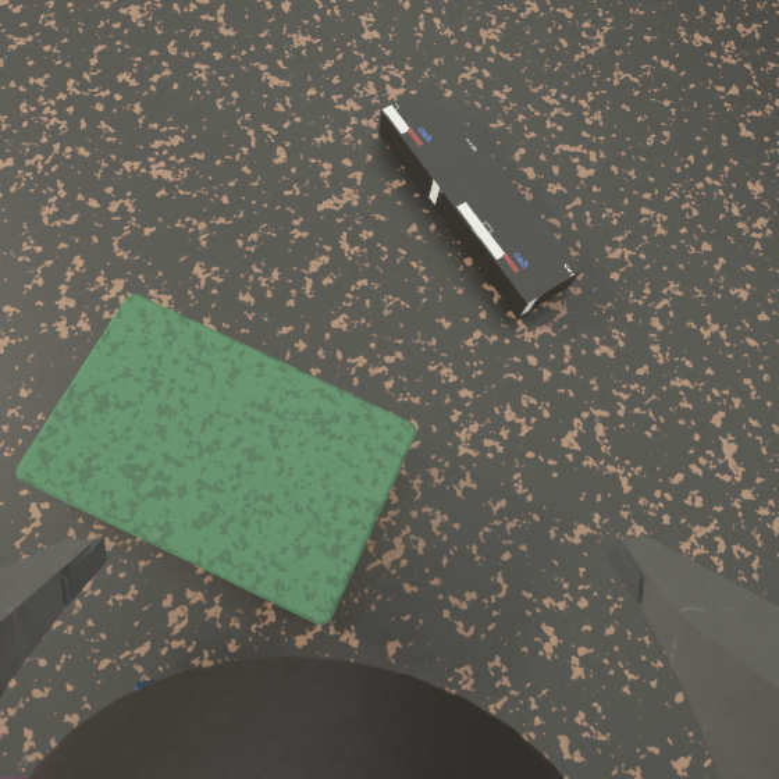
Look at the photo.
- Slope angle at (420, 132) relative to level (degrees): 0
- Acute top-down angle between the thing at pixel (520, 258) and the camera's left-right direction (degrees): 56
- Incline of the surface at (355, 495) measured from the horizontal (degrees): 0
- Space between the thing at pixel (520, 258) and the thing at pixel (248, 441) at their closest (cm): 7.0
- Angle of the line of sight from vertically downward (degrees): 18
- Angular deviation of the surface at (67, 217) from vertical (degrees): 90
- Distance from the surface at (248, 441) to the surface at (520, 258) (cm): 12.6
